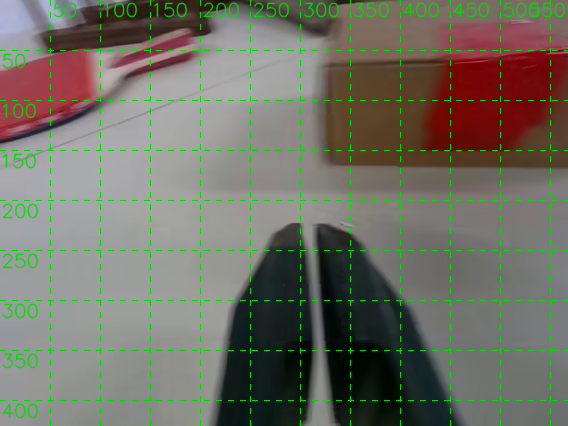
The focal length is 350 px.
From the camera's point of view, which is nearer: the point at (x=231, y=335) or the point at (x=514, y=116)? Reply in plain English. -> Checking the point at (x=231, y=335) against the point at (x=514, y=116), the one with less depth is the point at (x=231, y=335).
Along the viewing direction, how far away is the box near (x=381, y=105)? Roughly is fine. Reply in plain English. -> Measured from the camera, the box near (x=381, y=105) is 0.17 m away.
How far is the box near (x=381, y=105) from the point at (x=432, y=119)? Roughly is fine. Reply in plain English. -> The distance separating the box near (x=381, y=105) and the point at (x=432, y=119) is roughly 0.03 m.
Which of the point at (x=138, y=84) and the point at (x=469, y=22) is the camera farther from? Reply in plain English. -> Comparing the point at (x=469, y=22) and the point at (x=138, y=84), the more distant object is the point at (x=138, y=84).
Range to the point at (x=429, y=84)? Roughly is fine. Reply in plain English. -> The scene depth at the point at (x=429, y=84) is 0.16 m.
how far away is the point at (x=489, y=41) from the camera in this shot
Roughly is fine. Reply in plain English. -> The distance between the lens and the point at (x=489, y=41) is 0.16 m.
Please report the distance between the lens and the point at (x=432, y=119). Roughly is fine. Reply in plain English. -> The z-distance from the camera to the point at (x=432, y=119) is 0.17 m.
